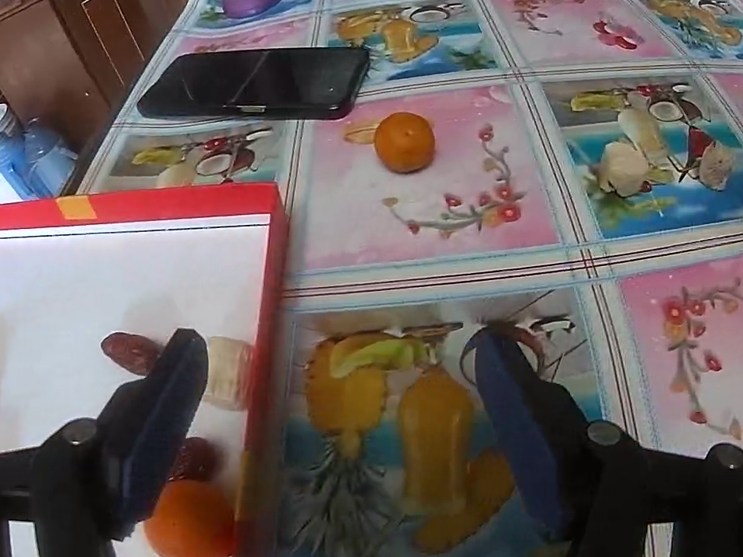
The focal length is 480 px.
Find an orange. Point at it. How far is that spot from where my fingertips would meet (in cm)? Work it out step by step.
Where the fingertips would meet: at (339, 335), depth ≈ 13.1 cm
Orange: at (405, 143), depth ≈ 23.9 cm
Ahead = object depth - fingertip depth = 23.9 - 13.1 = 10.8 cm
Right of the fingertips ≈ 3.3 cm
Down from the fingertips ≈ -6.9 cm
Distance = √(ahead² + right² + down²) = √(10.8² + 3.3² + (-6.9)²) = 13.2 cm
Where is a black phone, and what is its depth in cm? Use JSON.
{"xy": [275, 81], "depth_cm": 32.3}
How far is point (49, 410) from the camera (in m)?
0.18
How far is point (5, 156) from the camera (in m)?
1.35
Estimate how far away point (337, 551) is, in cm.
13.7
